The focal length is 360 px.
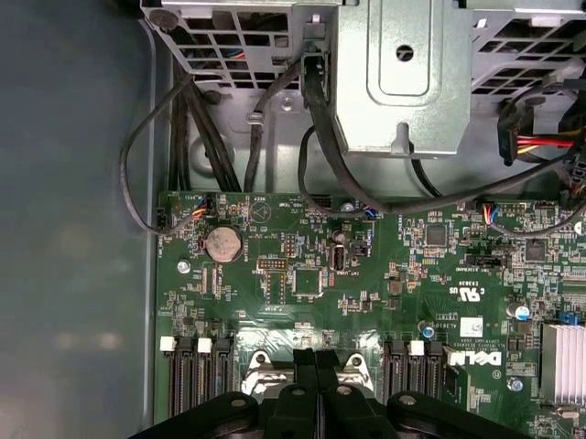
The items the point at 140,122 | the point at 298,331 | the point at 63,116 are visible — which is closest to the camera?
the point at 63,116

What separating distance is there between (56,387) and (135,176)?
0.337 feet

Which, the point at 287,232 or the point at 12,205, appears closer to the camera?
the point at 12,205

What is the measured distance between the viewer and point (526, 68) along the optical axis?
177 mm

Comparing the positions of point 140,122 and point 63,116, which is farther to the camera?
point 140,122

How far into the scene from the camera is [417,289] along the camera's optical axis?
0.210m

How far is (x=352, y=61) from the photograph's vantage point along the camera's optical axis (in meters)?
0.128

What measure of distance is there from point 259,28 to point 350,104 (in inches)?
2.15

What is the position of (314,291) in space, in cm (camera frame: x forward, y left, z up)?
(21.0, -1.3, -3.9)

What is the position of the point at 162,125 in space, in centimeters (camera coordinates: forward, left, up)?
(21.6, 7.8, 5.9)

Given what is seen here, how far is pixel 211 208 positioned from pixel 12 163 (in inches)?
3.89

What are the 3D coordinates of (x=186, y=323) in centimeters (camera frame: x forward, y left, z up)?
(21.0, 6.2, -5.8)

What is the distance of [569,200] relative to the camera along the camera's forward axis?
203 millimetres

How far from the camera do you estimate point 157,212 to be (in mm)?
204

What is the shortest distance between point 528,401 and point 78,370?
23.7cm

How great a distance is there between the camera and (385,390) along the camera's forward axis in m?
0.208

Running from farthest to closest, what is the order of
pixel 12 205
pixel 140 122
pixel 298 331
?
pixel 298 331 → pixel 140 122 → pixel 12 205

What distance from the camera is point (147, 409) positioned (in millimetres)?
206

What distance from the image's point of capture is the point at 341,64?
0.420 feet

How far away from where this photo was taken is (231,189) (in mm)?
222

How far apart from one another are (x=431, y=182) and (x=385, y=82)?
0.110 meters

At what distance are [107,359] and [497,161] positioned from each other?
0.795 ft

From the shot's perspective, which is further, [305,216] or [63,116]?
[305,216]
